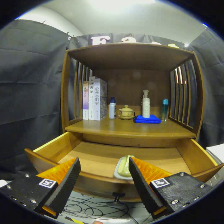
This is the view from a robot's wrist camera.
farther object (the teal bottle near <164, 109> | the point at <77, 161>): The teal bottle near <164, 109>.
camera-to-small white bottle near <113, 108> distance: 571 millimetres.
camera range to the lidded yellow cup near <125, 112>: 563 millimetres.
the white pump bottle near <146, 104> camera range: 572 millimetres.
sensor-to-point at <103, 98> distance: 583 millimetres.
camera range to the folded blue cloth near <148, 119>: 506 millimetres.
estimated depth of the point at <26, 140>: 635 millimetres.
